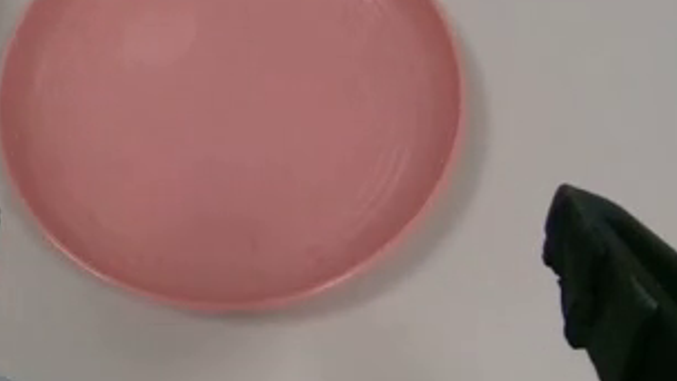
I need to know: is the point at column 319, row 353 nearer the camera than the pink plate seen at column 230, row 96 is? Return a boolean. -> true
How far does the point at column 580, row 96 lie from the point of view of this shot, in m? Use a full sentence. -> The camera is separated from the point at column 580, row 96 by 0.301 m.
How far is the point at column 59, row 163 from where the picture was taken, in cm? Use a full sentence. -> The distance from the camera to the point at column 59, row 163 is 26.7 cm.
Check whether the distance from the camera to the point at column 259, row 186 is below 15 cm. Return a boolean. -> false
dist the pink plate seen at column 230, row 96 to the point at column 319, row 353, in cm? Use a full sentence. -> Taking depth into account, the pink plate seen at column 230, row 96 and the point at column 319, row 353 are 10.8 cm apart.
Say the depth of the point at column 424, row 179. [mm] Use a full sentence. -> In this image, the depth of the point at column 424, row 179 is roughly 265 mm.
